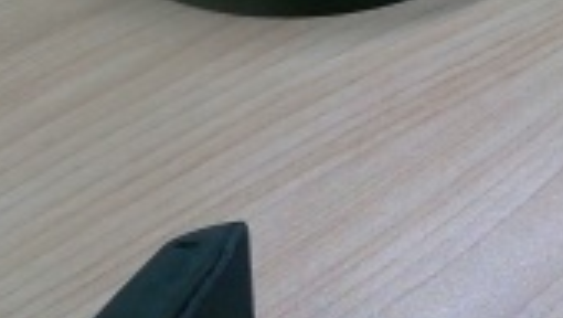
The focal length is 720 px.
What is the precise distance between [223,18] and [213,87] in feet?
0.12

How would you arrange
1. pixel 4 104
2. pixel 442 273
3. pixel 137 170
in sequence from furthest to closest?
1. pixel 4 104
2. pixel 137 170
3. pixel 442 273

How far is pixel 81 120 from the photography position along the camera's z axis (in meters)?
0.21

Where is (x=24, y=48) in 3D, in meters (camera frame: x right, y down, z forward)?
(-0.075, -0.032, 0.235)

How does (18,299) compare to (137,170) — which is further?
(137,170)

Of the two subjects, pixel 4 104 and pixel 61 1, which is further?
pixel 61 1

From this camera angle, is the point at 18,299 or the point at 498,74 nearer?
the point at 18,299

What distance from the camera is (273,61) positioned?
0.22 meters

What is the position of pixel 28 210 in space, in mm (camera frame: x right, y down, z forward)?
(-59, 13, 184)

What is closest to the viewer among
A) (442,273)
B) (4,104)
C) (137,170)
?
(442,273)

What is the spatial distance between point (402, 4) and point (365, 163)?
0.07 metres

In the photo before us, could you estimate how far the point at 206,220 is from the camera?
0.18 metres

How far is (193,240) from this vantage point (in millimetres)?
96

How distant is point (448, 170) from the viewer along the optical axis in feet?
0.58

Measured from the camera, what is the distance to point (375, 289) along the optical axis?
0.15 meters

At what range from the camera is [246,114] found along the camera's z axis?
0.20 meters

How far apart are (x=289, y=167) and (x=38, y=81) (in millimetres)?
83

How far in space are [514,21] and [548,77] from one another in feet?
0.10

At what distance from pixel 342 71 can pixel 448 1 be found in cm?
4.9

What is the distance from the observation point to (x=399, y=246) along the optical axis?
16.3 centimetres

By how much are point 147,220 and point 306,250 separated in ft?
0.13

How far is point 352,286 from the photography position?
0.16 m

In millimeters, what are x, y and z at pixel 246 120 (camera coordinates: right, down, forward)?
(-8, -10, 201)
